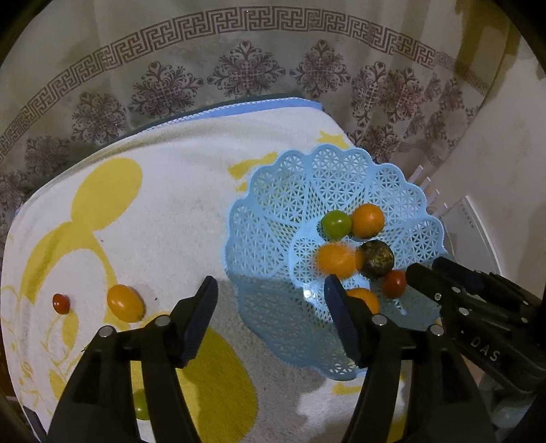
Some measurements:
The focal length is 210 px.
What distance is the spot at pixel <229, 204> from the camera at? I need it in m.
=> 0.226
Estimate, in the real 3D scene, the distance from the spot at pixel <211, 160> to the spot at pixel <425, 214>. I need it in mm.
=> 265
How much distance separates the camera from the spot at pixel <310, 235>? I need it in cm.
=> 21.4
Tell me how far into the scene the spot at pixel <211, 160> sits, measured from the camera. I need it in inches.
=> 10.0
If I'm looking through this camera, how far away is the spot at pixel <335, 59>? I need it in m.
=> 0.313
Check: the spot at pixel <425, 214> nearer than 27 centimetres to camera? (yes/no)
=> Yes.
